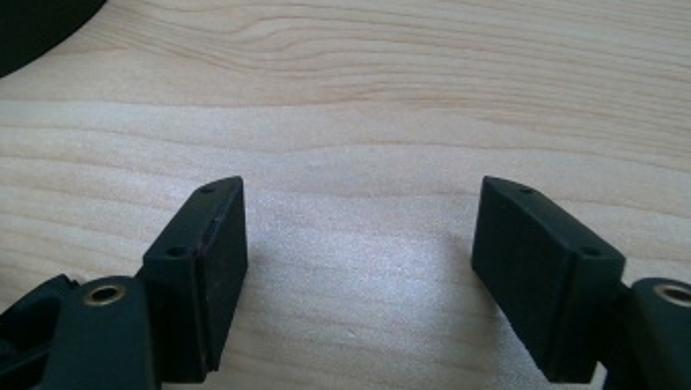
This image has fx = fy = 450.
The depth of the spot at x=133, y=50 is 0.141 m.
As far as I can tell, the spot at x=514, y=150 is 0.127 m from the camera.
The camera is separated from the spot at x=401, y=317 by 0.103 m.
The direct distance between the spot at x=530, y=84 and the spot at x=15, y=239 works out to 0.151 m.
For the spot at x=117, y=80 versus the spot at x=15, y=239, the deeper object is the spot at x=117, y=80.
Seen from the camera, the spot at x=479, y=282 lies at a depth of 0.108 m.
The camera's distance to the spot at x=530, y=84 comes out to 0.140 m.
distance from the spot at x=479, y=282 to the spot at x=514, y=150 is roughly 0.042 m
